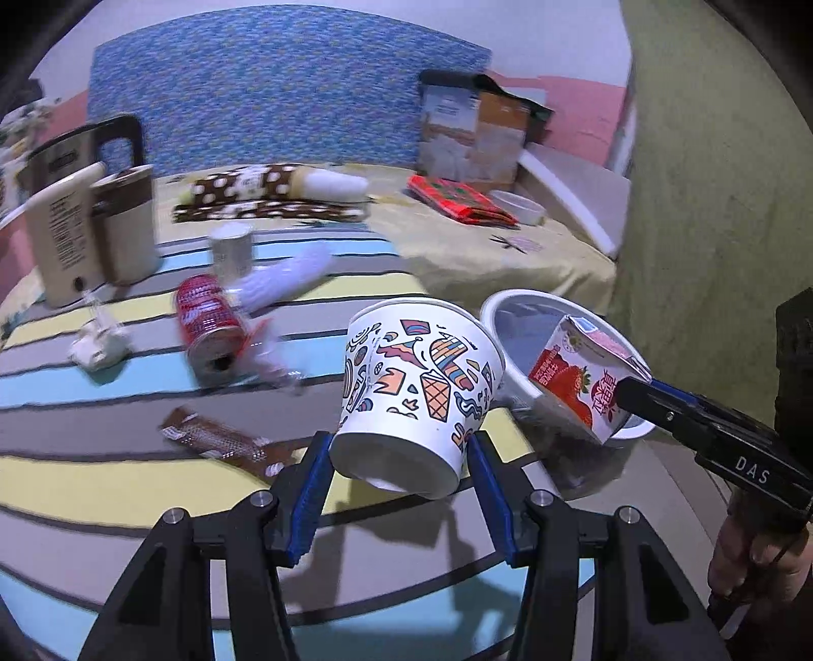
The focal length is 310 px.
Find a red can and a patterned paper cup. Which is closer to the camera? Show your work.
Red can: at (208, 320), depth ~ 17.9 cm
Patterned paper cup: at (421, 391), depth ~ 10.8 cm
Compare the depths: 10.8 < 17.9
Closer: patterned paper cup
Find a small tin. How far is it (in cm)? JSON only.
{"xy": [231, 249], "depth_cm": 26.2}
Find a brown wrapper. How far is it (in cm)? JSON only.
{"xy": [223, 442], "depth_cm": 15.9}
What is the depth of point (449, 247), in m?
0.674
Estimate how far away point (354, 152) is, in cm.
124.3
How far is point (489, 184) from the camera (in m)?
1.188
